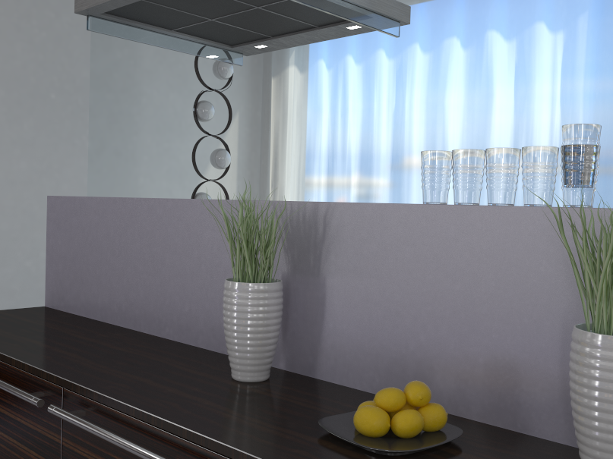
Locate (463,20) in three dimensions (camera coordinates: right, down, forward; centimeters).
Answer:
(110, -146, 470)

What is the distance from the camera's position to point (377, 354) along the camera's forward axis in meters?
1.57

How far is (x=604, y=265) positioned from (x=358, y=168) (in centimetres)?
435

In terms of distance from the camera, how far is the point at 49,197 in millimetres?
2701

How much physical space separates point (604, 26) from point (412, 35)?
1453 mm

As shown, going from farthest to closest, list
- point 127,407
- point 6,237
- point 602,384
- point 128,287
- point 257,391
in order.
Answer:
point 6,237 > point 128,287 > point 257,391 > point 127,407 > point 602,384

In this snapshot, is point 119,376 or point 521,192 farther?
point 521,192

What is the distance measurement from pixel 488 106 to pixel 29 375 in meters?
3.70

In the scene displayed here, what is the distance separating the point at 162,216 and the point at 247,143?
4.09 m

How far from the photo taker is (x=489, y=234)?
1.37 metres

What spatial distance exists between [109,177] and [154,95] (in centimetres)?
79

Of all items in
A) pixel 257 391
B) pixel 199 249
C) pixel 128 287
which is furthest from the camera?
pixel 128 287

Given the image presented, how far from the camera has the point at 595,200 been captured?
4077mm

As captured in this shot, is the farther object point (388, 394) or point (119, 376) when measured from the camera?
point (119, 376)

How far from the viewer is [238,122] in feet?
20.0

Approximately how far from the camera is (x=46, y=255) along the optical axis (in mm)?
2719

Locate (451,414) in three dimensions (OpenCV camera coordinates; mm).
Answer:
(308, 394, 1427)

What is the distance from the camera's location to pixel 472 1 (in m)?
4.65

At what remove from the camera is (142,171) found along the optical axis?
17.7 ft

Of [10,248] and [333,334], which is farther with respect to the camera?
[10,248]

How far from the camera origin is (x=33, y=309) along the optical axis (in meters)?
2.63

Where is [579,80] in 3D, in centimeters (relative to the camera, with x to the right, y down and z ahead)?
(172, -93, 421)

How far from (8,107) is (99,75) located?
55.6 inches
